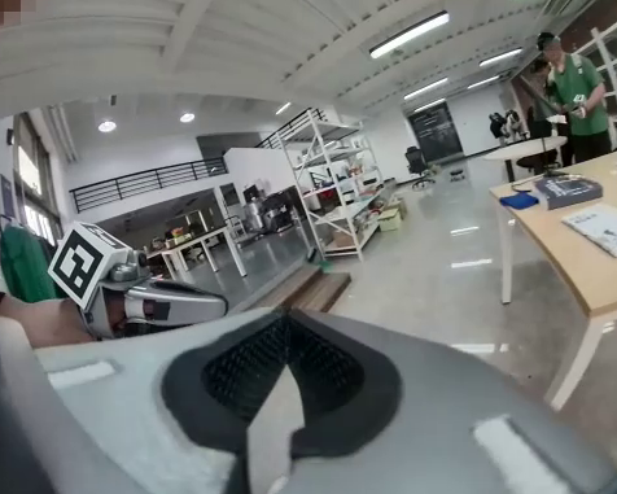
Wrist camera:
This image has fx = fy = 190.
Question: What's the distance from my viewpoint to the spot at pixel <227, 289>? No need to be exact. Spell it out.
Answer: two hundred thirty-one centimetres

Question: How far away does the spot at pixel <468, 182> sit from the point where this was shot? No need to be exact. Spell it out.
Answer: three hundred sixty-five centimetres

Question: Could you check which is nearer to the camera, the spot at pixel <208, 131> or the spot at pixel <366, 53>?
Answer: the spot at pixel <366, 53>

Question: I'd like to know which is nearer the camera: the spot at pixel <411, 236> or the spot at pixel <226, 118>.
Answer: the spot at pixel <411, 236>

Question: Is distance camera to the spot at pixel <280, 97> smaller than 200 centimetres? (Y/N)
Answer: N

